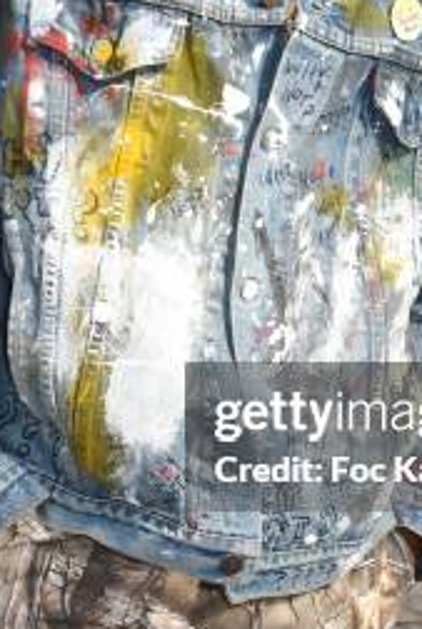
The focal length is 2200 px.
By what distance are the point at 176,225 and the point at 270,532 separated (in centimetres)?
31

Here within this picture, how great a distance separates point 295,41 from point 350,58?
7cm

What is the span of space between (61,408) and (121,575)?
172mm

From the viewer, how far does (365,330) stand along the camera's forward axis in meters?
2.17

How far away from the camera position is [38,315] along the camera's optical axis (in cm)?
206

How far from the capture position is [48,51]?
6.76 feet

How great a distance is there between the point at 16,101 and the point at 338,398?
0.43m

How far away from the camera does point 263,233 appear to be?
209 centimetres

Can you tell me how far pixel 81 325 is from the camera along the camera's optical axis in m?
2.06

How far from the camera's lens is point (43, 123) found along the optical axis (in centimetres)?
207

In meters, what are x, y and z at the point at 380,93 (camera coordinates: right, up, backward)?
(0.17, 0.22, -2.18)

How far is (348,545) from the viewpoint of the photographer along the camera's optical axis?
2206mm

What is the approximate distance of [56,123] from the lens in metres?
2.06

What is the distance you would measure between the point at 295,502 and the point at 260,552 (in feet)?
0.21

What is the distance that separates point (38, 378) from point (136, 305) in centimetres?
11

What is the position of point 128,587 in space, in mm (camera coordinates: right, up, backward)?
(-77, -258, -2098)

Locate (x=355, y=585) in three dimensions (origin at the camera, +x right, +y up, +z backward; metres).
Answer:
(0.15, -0.28, -2.25)

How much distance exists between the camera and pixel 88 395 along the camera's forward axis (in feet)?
6.76
